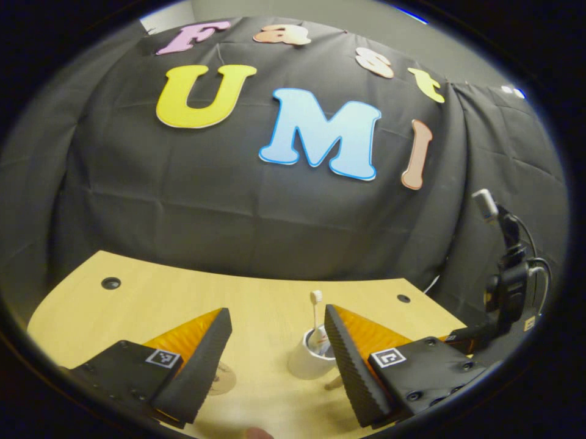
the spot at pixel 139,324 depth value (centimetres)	24.7
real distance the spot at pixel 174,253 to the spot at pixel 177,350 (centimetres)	63.5
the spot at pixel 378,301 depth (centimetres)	54.7
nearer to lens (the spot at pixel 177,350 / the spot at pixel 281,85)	spot at pixel 177,350
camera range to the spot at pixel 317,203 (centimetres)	65.5
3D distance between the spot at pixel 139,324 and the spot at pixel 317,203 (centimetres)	64.0
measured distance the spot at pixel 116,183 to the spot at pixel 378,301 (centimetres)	102.5
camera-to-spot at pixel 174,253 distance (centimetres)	59.0
